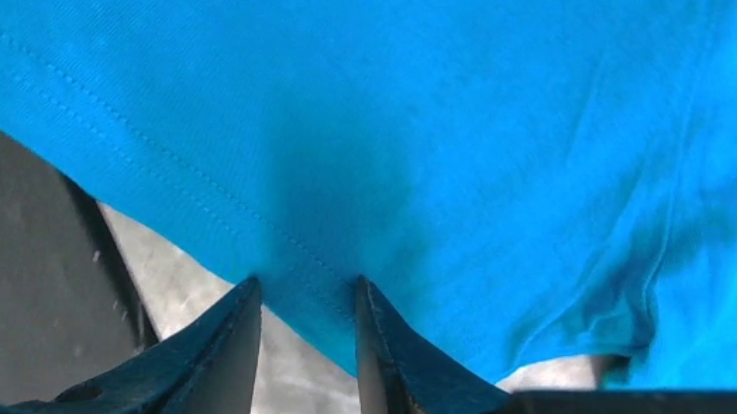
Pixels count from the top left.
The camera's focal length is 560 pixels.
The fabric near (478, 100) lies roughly 7 cm from the fingertips.
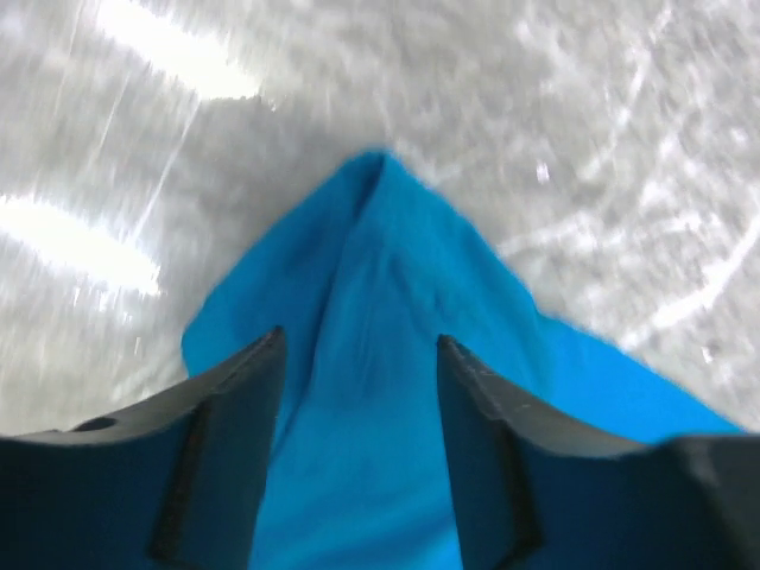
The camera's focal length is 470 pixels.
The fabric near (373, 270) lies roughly 5 cm from the fingertips.
